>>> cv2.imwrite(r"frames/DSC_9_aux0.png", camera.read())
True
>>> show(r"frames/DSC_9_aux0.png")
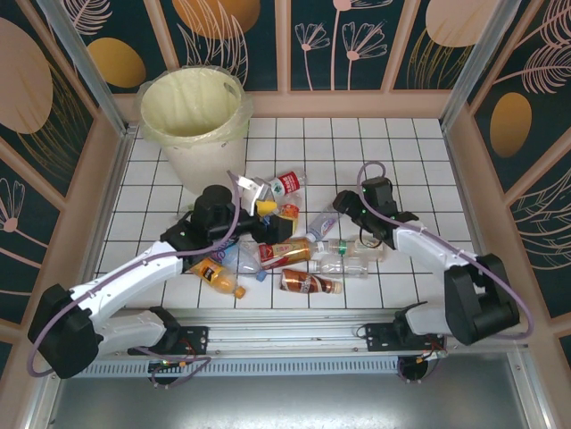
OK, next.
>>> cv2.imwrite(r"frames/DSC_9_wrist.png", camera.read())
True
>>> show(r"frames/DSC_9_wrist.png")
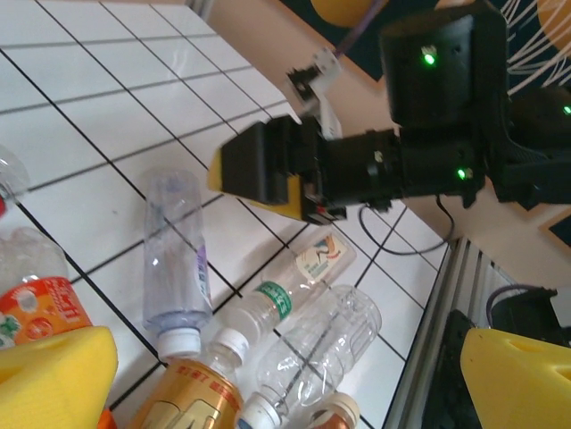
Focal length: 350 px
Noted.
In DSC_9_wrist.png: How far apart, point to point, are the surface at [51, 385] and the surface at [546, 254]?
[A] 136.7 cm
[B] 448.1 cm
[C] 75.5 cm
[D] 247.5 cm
C
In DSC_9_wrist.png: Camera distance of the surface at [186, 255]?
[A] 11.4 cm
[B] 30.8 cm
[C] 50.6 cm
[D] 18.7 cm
B
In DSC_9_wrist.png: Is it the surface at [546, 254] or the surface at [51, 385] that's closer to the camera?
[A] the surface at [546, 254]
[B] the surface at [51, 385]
B
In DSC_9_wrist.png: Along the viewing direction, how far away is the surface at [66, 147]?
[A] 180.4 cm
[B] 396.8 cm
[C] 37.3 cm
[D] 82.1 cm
C
